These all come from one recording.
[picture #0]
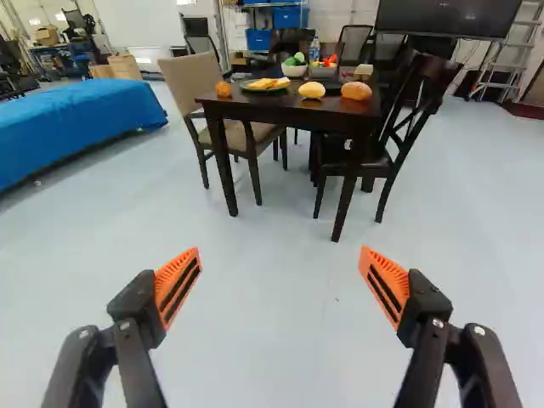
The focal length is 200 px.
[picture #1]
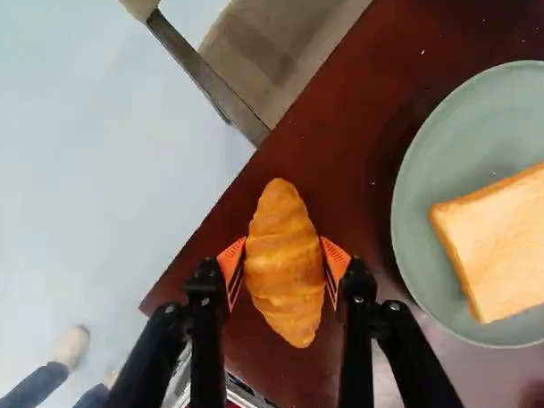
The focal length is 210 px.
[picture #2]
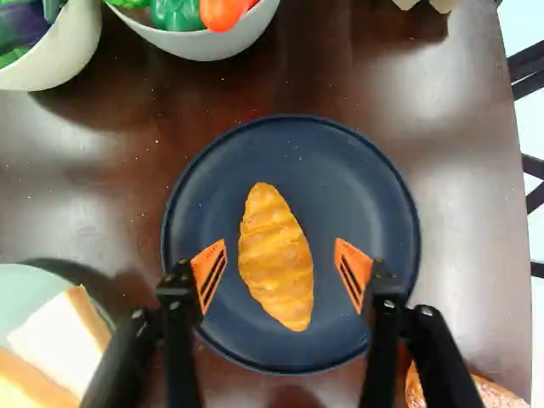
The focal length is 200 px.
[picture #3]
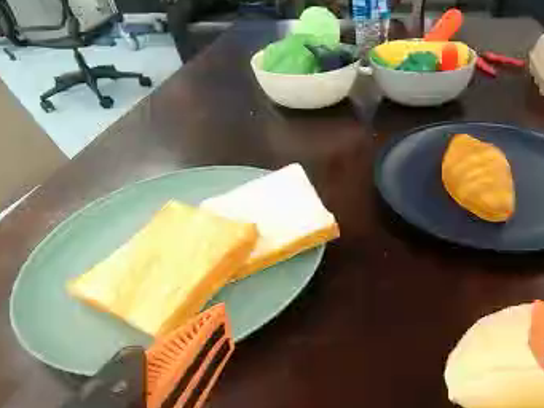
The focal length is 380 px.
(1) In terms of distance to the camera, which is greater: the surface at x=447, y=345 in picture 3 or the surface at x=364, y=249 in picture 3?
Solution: The surface at x=364, y=249 in picture 3
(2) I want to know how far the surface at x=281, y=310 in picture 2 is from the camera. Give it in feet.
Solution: 0.6 feet
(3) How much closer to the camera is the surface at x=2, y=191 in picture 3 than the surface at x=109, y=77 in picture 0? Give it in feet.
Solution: 12.6 feet
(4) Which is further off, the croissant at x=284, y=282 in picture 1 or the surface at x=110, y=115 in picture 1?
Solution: The surface at x=110, y=115 in picture 1
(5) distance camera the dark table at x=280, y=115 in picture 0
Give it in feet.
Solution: 2.7 feet
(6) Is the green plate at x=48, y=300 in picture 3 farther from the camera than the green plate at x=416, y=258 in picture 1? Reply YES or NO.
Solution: YES
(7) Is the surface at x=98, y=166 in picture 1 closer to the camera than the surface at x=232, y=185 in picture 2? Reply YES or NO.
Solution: NO
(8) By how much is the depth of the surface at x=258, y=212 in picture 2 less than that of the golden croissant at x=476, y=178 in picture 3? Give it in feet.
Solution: 0.5 feet
